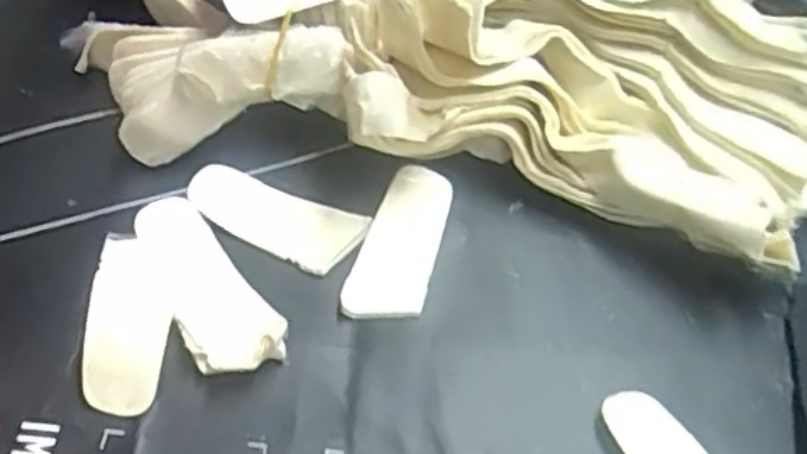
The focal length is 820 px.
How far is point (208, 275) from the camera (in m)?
0.280
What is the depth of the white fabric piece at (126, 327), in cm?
27.8
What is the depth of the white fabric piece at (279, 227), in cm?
31.6
